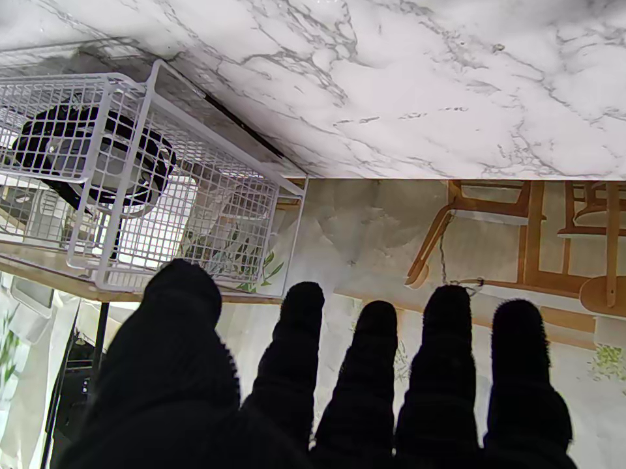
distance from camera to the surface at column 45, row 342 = 146.0 cm
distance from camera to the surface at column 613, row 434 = 36.2 cm
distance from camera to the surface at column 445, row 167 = 35.7 cm
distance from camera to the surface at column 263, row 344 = 72.5 cm
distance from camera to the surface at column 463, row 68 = 20.4 cm
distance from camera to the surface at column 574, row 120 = 22.5 cm
